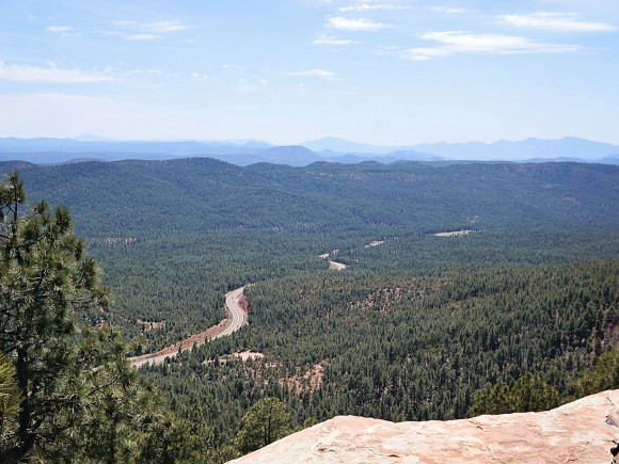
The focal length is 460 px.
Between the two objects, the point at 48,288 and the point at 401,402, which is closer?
the point at 48,288

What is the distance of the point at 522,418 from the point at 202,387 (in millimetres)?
79781

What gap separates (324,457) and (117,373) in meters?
9.95

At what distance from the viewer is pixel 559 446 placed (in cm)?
803

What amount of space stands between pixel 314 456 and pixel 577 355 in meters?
78.8

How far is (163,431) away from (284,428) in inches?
621

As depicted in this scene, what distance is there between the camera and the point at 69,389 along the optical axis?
544 inches

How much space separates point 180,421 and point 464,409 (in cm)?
5213

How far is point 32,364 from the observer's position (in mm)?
13437

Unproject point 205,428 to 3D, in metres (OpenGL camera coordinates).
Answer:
(-7.17, -13.54, -33.04)

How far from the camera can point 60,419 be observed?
46.0 feet

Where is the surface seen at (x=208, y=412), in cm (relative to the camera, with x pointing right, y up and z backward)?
(-1484, -2655, -7042)

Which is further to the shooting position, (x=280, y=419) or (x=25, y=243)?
(x=280, y=419)

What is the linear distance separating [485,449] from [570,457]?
4.42 ft

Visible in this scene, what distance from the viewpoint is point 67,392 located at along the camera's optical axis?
13818 millimetres

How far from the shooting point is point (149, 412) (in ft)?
52.7

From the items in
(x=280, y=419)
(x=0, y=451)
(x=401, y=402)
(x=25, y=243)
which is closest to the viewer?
(x=0, y=451)

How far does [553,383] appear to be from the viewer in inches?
2531

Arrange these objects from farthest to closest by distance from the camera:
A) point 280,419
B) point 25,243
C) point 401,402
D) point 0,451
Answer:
point 401,402, point 280,419, point 25,243, point 0,451

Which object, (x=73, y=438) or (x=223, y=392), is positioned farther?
(x=223, y=392)

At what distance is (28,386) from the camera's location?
1350cm

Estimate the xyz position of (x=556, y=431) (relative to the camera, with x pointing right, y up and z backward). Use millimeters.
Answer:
(4584, -3668, -8573)

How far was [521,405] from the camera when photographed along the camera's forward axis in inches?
1170
